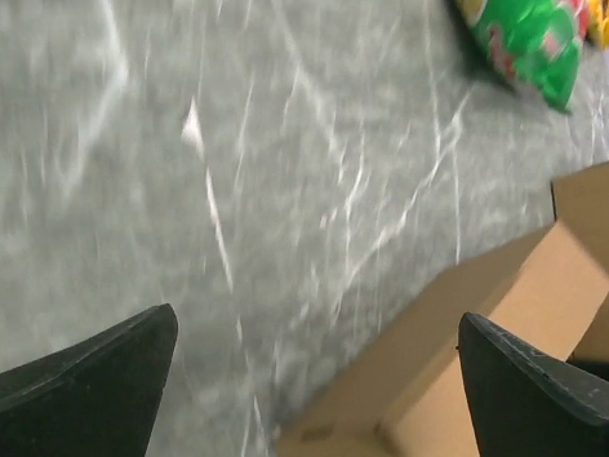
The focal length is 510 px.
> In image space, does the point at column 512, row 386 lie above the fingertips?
no
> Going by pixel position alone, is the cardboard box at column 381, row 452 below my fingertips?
yes
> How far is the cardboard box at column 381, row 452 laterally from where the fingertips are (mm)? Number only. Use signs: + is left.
-23
